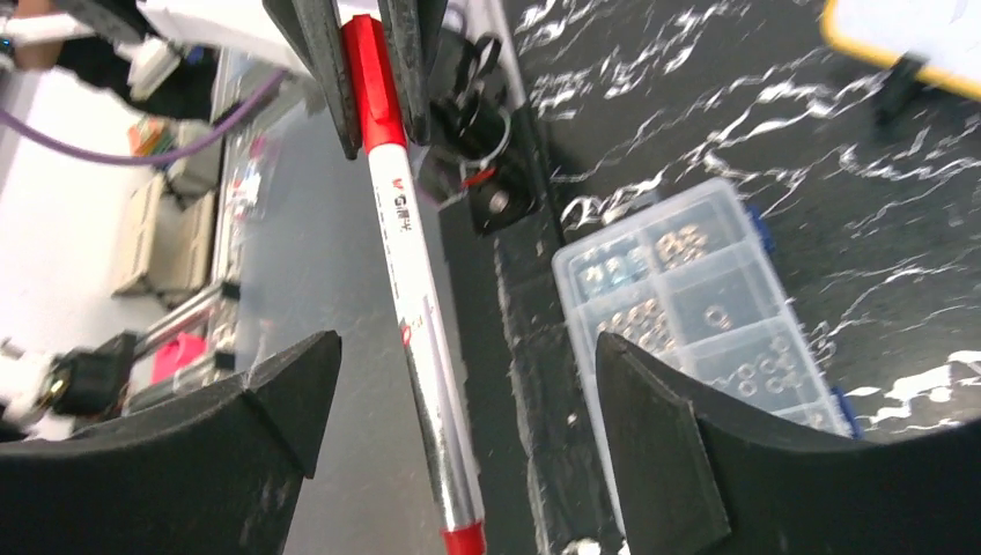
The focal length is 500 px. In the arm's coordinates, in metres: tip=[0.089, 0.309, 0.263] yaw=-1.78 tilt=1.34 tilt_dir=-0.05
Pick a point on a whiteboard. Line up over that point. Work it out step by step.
Whiteboard: at (880, 29)
Spot straight below the gripper: (687, 429)
Error right in the image ≈ 0.166 m
Error up in the image ≈ 0.217 m
Image right, in the arm's axes = (cos(yaw), sin(yaw)) = (cos(-1.78), sin(-1.78)) = (-0.208, -0.978)
Image up, in the arm's axes = (-sin(yaw), cos(yaw)) = (0.978, -0.208)
Move = error right × image right + error up × image up = 0.166 × (-0.208, -0.978) + 0.217 × (0.978, -0.208) = (0.178, -0.207) m
Target = tip + move = (0.089, 0.309) + (0.178, -0.207) = (0.267, 0.102) m
Distance to move = √(0.178² + (-0.207)²) = 0.273 m
Lined up before moving (within 0.02 m)? 0.273 ≥ 0.02, so no
